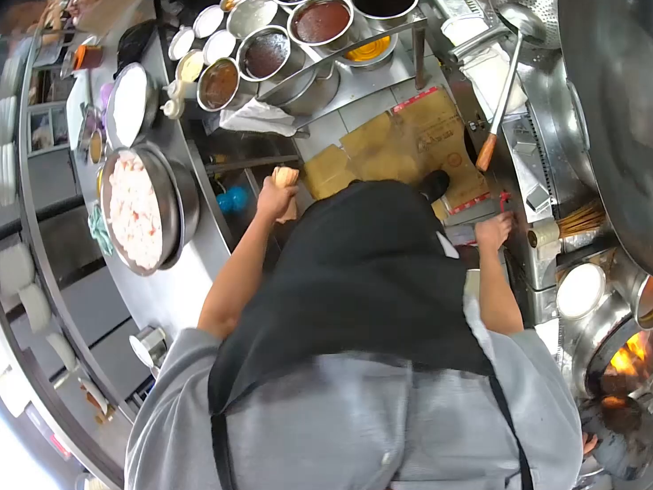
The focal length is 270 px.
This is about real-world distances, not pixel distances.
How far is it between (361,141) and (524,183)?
97.0 centimetres

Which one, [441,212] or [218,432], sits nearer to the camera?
[218,432]

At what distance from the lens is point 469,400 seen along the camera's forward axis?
0.17 metres

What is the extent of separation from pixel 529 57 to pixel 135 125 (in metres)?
1.15

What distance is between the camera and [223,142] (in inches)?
41.91

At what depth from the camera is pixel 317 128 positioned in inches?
55.63

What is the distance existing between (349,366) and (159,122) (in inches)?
37.37

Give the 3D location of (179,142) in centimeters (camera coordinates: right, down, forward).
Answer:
(-48.1, -33.5, 75.3)

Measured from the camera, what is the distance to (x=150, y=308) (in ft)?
3.70

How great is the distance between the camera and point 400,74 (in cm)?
100.6

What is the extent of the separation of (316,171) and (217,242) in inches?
33.00

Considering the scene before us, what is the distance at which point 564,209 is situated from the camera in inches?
21.27

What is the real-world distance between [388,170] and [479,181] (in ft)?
1.58

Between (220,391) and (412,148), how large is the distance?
1.38 metres

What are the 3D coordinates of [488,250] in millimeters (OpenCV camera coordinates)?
(389, 9, 574)

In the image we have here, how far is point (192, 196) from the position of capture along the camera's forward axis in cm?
72.3

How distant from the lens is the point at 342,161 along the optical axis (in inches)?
56.07

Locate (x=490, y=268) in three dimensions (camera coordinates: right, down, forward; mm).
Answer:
(365, 49, 532)

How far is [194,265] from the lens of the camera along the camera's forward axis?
105.3 centimetres
